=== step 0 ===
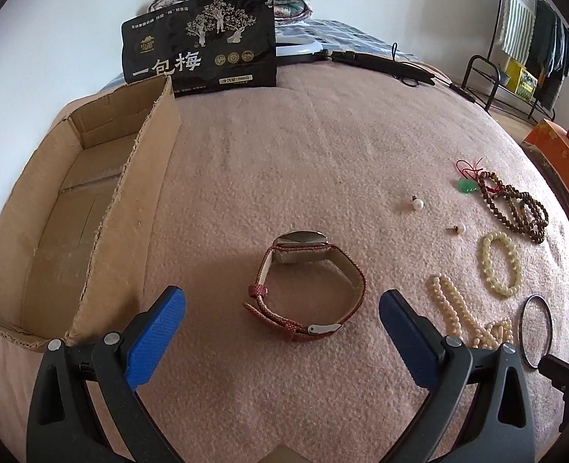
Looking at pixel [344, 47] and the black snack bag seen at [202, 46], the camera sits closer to the black snack bag seen at [202, 46].
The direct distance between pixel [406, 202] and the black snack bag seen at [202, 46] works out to 13 inches.
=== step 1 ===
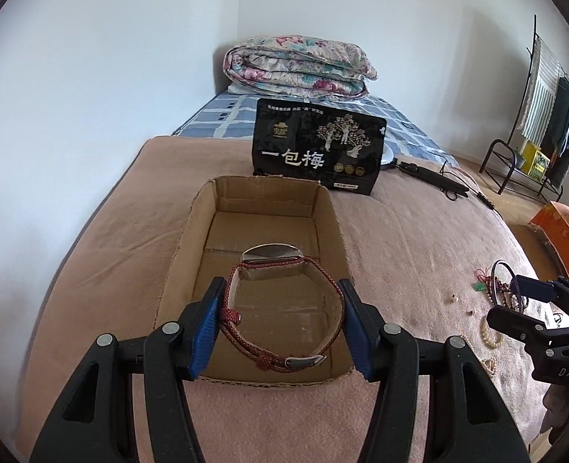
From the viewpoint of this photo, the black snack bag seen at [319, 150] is 16 inches away.
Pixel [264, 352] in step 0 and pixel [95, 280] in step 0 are 4 inches apart.
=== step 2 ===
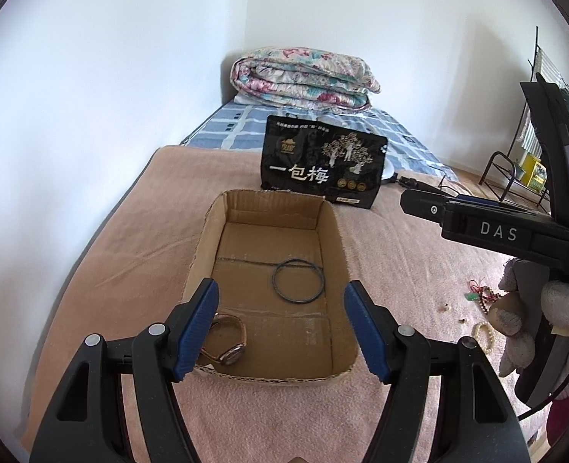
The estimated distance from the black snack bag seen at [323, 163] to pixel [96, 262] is 17 inches.
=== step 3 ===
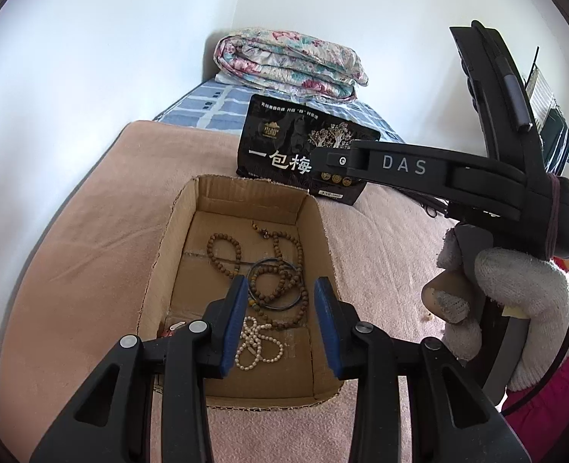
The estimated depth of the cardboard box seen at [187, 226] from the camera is 11 inches.
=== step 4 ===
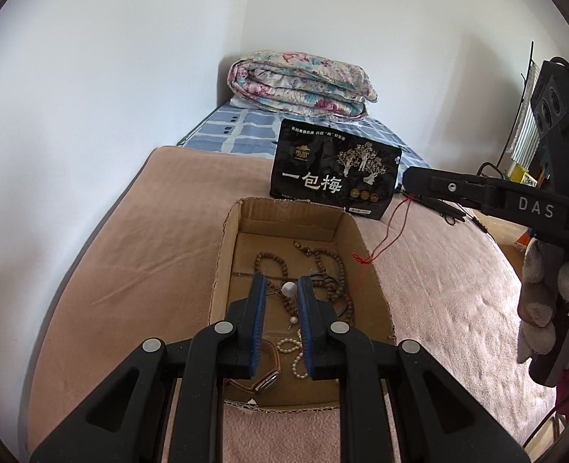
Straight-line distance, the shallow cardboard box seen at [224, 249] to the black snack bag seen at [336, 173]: 10 inches.
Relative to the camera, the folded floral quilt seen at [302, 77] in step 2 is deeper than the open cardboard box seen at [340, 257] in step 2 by 26 inches.
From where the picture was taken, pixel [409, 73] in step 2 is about 49 inches away.
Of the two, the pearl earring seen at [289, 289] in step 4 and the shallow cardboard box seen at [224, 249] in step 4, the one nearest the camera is the pearl earring.
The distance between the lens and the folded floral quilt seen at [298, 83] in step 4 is 38 inches.
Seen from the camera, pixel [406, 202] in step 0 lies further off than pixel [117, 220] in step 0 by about 3 inches.
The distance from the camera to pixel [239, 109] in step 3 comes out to 28 inches.
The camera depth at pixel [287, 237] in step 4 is 14 inches.
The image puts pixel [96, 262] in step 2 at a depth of 11 inches.
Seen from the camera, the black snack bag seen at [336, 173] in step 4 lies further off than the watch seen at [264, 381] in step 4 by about 9 inches.
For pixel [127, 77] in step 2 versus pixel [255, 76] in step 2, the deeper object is pixel [255, 76] in step 2.
